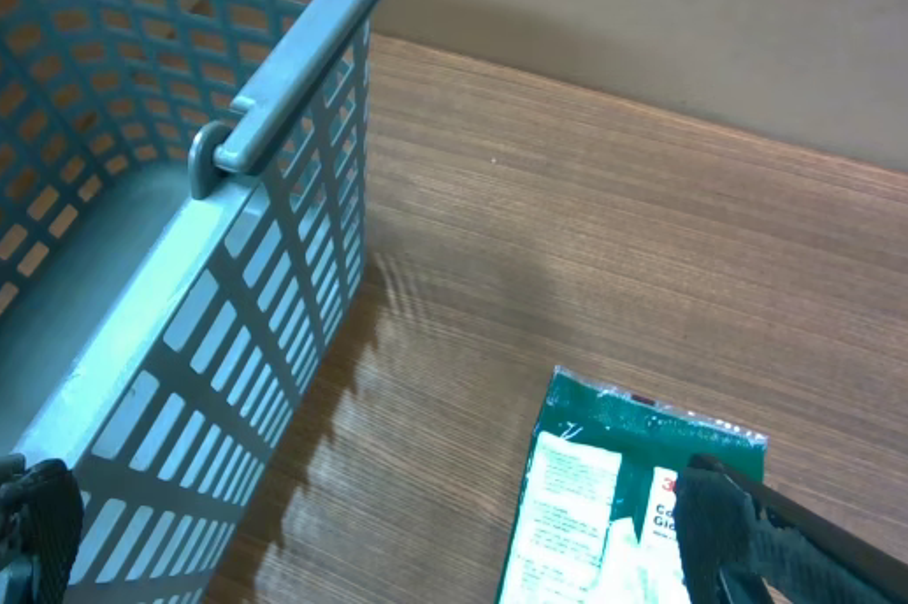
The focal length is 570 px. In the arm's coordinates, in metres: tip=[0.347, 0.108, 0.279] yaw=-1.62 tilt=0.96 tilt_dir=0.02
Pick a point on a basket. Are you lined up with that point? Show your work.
Basket: pixel (81, 202)
Going straight down, the gripper lands at: (421, 570)
Offset right in the picture ~ -0.263 m
Offset up in the picture ~ 0.261 m
Picture right, in the arm's axes = (cos(yaw), sin(yaw)) = (cos(-1.62), sin(-1.62)) = (-0.049, -0.999)
Picture up, in the arm's axes = (-sin(yaw), cos(yaw)) = (0.999, -0.049)
Move = offset right * picture right + offset up * picture up = -0.263 * (-0.049, -0.999) + 0.261 * (0.999, -0.049) = (0.274, 0.250) m
New position = tip + move = (0.347, 0.108) + (0.274, 0.250) = (0.621, 0.358) m
Length of the move = sqrt(0.274**2 + 0.250**2) = 0.371 m
Lined up (within 0.02 m)? 0.371 >= 0.02, so no
